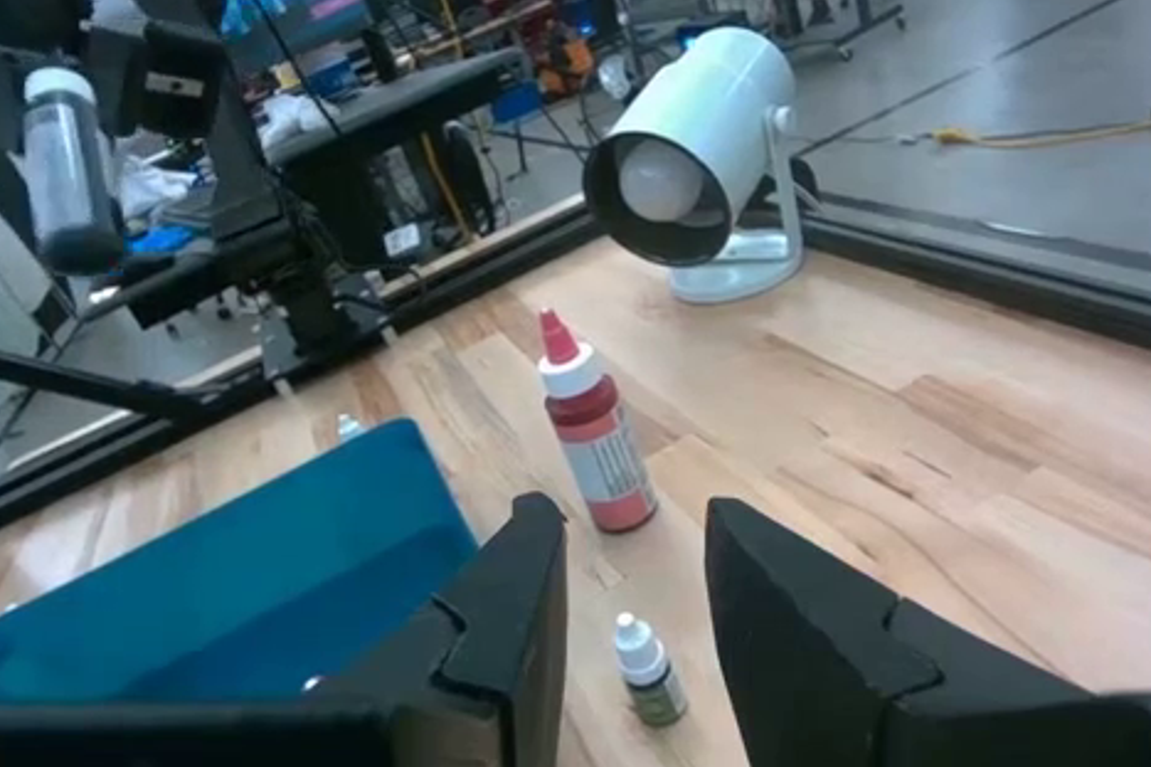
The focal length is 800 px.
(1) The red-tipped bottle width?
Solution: about 0.033 meters
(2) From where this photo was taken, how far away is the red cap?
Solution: about 0.367 meters
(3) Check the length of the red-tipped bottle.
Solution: about 0.117 meters
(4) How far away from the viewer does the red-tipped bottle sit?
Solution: about 0.370 meters
